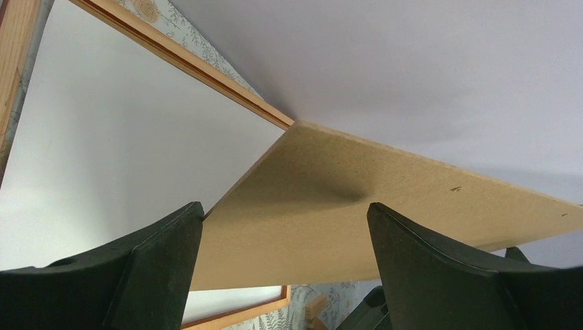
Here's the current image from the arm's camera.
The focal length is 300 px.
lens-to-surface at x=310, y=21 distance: 14 inches
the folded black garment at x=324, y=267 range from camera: folded black garment not found
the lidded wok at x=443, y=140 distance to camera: not in the image
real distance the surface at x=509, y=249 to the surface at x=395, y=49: 12 inches
